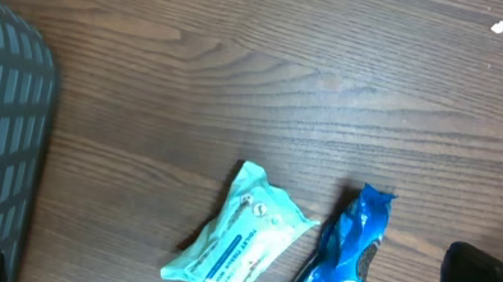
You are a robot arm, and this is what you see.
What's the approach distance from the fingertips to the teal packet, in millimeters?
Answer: ~210mm
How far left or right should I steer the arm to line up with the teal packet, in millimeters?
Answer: 36mm right
